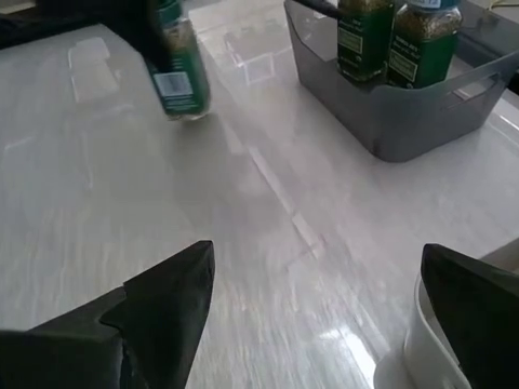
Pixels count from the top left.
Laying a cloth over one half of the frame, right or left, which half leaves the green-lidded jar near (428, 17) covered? Right.
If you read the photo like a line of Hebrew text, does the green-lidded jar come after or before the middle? Before.
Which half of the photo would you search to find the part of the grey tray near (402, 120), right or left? Right.
